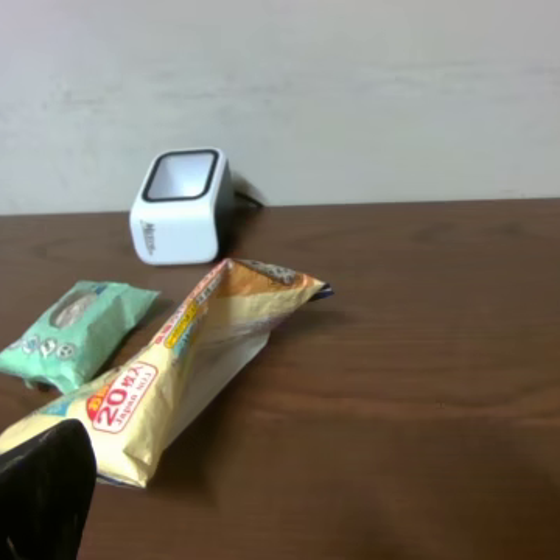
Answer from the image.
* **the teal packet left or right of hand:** Left.
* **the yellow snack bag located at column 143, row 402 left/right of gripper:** Left.
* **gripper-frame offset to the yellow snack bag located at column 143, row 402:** Left: 9.8 cm; down: 8.8 cm; forward: 12.8 cm.
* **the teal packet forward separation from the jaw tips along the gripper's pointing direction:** 23.5 cm.
